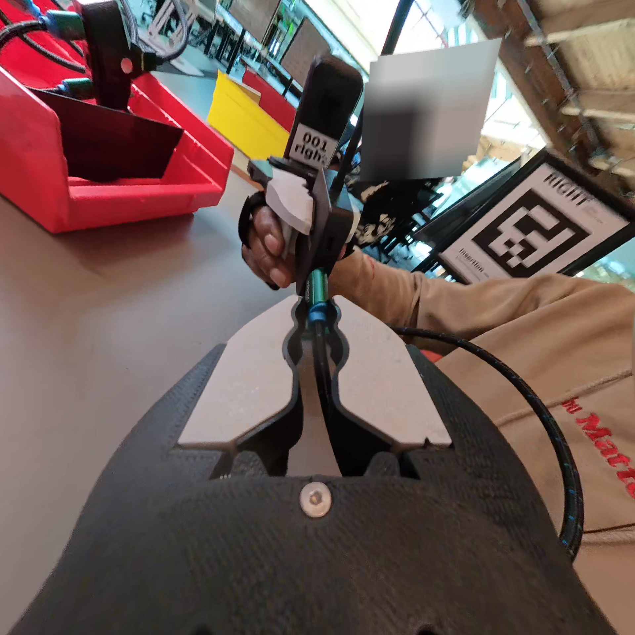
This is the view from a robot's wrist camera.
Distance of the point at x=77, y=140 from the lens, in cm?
25.1 cm.
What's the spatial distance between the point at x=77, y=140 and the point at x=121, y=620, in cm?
Close to 35.9 cm.
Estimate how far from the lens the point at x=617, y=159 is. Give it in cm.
Depth: 425.0 cm.
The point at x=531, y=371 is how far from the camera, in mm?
Somewhere near 313 mm.
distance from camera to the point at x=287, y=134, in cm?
Depth: 60.7 cm.
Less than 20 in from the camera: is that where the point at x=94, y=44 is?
Yes
